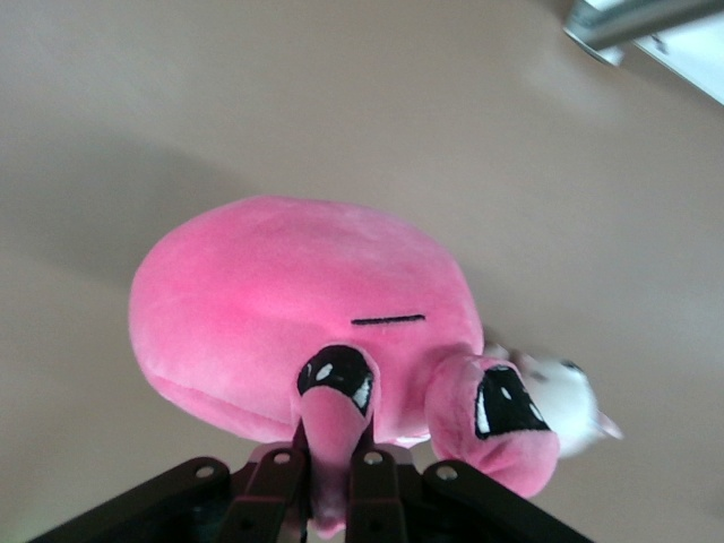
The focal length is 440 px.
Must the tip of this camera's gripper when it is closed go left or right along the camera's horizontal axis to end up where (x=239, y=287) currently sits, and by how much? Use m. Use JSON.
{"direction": "left", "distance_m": 0.043}

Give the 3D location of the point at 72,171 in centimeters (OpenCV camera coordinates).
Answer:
(-30.7, -11.0, 45.7)

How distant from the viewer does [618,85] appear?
1.848 feet

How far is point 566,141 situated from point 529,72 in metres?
0.10

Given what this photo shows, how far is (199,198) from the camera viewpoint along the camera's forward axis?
49.1 cm

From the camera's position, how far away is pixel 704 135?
60.9 centimetres

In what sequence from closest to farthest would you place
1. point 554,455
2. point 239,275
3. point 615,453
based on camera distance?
point 554,455 → point 239,275 → point 615,453

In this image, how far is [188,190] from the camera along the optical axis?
0.49 metres

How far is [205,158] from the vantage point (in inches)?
18.95

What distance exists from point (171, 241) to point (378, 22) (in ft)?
1.30

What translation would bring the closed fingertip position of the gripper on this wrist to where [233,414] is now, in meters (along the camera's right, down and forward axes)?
(-0.045, -0.005, 0.018)

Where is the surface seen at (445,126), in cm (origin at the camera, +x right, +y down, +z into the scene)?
(9.6, -18.2, 52.9)

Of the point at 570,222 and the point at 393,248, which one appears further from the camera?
the point at 570,222

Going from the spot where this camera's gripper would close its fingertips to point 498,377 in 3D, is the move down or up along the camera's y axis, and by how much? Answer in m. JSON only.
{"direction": "up", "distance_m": 0.023}

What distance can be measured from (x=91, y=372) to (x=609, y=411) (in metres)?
0.75

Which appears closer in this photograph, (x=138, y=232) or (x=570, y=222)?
(x=138, y=232)

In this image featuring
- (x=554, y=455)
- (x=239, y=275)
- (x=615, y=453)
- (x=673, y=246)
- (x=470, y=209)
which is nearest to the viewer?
(x=554, y=455)

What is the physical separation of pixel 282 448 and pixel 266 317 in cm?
6.8

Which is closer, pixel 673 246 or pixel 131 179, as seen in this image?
pixel 131 179

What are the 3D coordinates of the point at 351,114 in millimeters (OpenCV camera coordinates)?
(-16, -186, 503)

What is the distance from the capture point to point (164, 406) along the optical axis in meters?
0.54

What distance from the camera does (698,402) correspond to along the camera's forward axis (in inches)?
29.16

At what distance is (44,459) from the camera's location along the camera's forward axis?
1.736 feet

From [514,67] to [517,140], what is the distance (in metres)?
0.09

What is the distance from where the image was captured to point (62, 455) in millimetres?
533

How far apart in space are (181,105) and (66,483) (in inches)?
18.98

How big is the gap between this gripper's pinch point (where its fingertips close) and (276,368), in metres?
0.04
